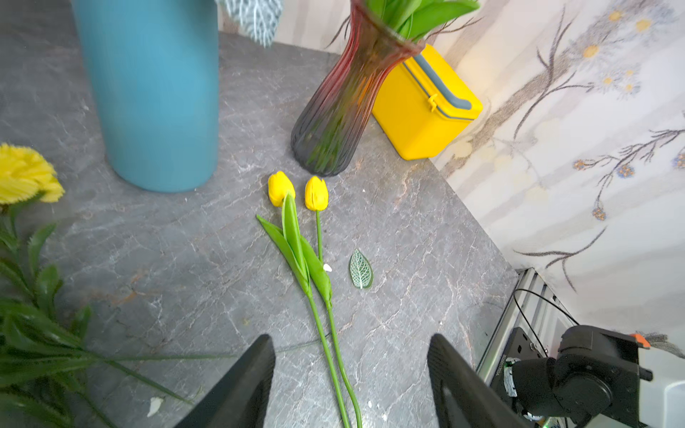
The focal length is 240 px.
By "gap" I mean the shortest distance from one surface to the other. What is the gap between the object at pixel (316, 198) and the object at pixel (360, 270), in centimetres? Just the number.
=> 7.1
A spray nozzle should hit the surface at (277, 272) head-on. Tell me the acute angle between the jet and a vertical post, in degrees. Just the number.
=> 0
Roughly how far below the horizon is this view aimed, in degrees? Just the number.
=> 46
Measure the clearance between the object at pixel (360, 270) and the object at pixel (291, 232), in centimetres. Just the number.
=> 7.0
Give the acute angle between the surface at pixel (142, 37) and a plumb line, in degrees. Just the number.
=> 2
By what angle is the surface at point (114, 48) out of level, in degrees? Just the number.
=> 88
